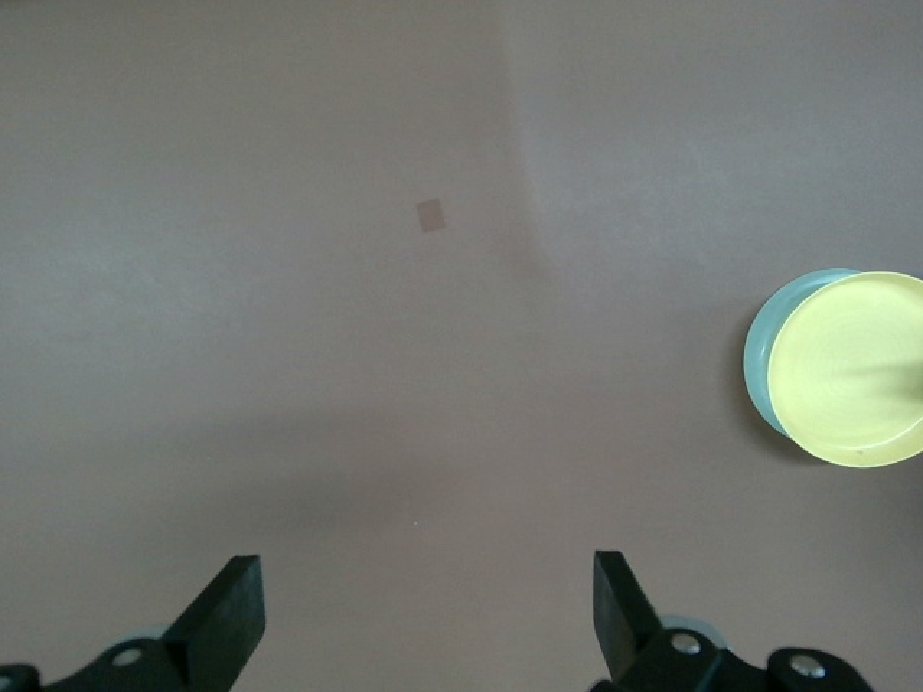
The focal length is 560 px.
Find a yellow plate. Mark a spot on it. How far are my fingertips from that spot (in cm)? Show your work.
Where the fingertips would meet: at (430, 563), depth ≈ 16.4 cm
Yellow plate: at (847, 352), depth ≈ 55.5 cm
Ahead = object depth - fingertip depth = 55.5 - 16.4 = 39.1 cm
Right of the fingertips ≈ 39.2 cm
Down from the fingertips ≈ -6.2 cm
Total distance = √(ahead² + right² + down²) = √(39.1² + 39.2² + (-6.2)²) = 55.7 cm
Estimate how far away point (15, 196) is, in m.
0.562
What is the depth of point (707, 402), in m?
0.570
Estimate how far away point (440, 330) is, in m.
0.567
